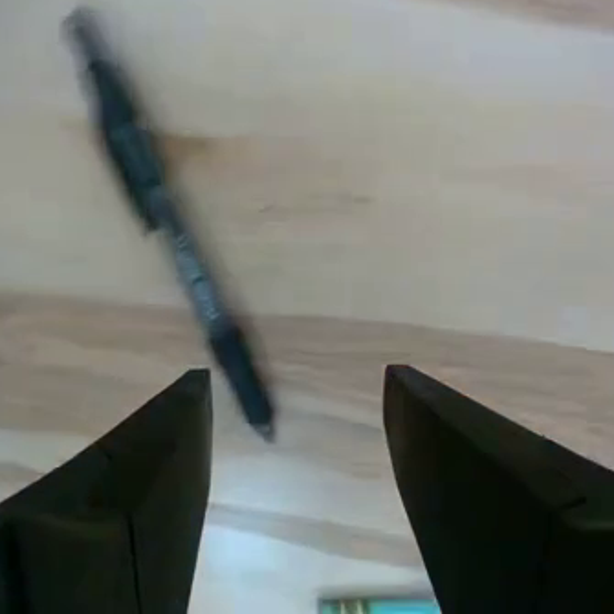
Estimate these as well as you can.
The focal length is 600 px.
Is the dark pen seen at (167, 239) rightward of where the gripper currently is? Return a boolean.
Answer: false
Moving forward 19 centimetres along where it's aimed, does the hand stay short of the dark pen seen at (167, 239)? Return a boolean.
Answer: false
